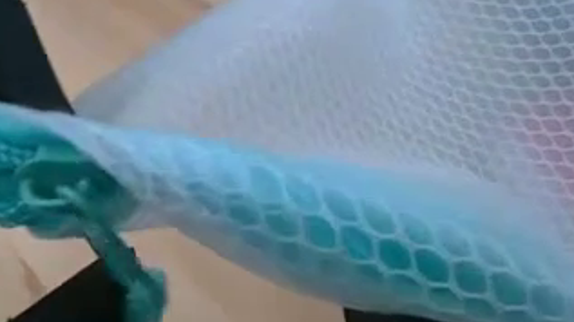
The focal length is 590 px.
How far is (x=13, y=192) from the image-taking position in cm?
7.3

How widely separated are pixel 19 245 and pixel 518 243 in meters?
0.201

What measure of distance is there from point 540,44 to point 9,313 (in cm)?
19.0

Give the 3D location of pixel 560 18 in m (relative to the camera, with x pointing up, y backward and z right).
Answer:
(0.027, -0.124, 0.052)

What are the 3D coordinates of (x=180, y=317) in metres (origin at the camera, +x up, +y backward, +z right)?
(-0.056, -0.207, -0.039)

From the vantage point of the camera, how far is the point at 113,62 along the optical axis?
30.2 centimetres

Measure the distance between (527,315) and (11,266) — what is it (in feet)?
0.656

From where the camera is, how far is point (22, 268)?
219 millimetres

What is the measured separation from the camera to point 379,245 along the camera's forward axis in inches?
2.96

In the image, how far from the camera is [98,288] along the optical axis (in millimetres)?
81

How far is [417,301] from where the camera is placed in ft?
0.249

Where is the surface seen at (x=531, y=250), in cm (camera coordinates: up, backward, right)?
(-1.2, -8.3, 3.1)

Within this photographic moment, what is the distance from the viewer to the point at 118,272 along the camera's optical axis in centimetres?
8.3

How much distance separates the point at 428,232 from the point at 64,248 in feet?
0.604

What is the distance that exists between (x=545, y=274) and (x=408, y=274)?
0.019 metres

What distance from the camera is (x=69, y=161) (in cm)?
7.3

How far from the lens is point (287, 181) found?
7.5cm
